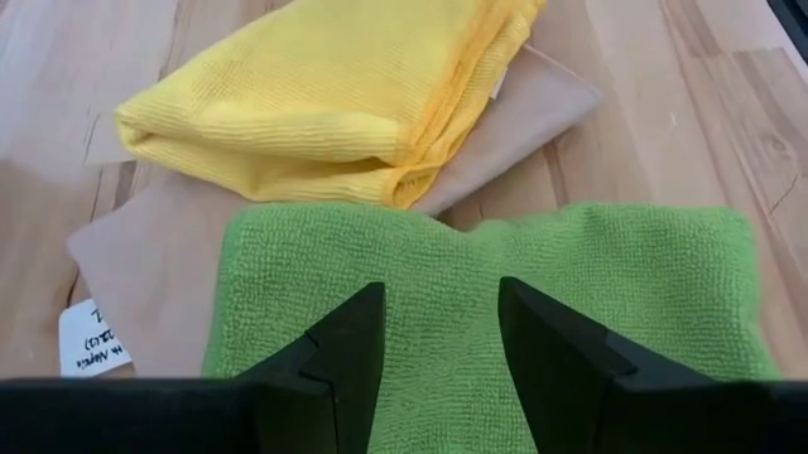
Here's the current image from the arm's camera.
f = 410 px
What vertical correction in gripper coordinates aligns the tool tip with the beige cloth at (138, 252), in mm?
It's 26 mm down in the gripper's frame.
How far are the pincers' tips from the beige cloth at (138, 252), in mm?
About 179 mm from the beige cloth at (138, 252).
